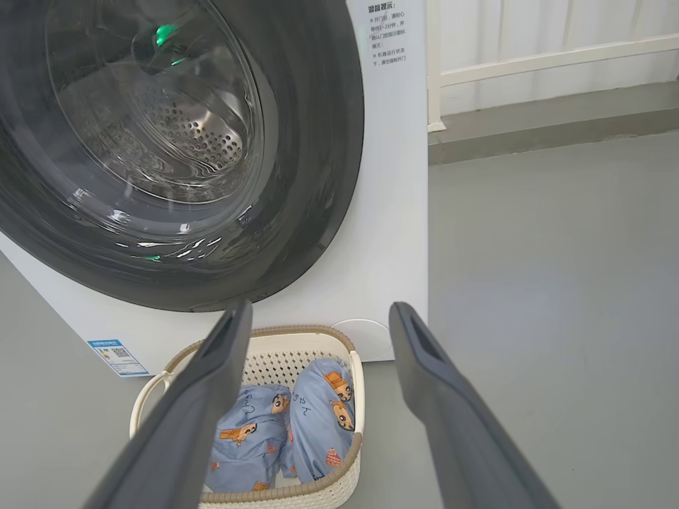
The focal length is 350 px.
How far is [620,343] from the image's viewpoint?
1.801 feet

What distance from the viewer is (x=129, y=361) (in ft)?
1.908

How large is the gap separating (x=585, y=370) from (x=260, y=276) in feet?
1.573

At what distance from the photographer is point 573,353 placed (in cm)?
54.9

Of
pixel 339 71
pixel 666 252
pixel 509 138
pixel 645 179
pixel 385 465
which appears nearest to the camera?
pixel 339 71

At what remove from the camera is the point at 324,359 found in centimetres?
48.6

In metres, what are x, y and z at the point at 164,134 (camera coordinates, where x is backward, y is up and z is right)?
(-0.396, 0.141, -0.205)

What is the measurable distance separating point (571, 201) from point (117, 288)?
940 millimetres

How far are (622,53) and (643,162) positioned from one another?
0.342 m

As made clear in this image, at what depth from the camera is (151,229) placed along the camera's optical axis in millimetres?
425

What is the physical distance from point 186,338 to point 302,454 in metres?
0.253

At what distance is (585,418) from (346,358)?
318 mm

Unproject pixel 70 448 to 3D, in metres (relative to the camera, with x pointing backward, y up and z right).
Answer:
(-0.539, -0.325, -0.448)

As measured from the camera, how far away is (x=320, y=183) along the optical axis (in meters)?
0.327

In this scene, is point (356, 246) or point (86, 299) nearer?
point (356, 246)

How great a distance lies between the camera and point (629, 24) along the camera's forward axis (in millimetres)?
998

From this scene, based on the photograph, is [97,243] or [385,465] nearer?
[97,243]

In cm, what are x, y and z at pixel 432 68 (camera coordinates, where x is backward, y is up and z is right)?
(-104.9, 54.5, 27.3)

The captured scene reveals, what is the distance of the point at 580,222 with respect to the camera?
0.792 meters

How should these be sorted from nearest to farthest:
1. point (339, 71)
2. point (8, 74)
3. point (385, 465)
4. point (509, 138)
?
1. point (339, 71)
2. point (8, 74)
3. point (385, 465)
4. point (509, 138)

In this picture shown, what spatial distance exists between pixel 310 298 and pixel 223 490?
0.855 feet

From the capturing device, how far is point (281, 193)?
35.2cm

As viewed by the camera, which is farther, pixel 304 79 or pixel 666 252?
pixel 666 252
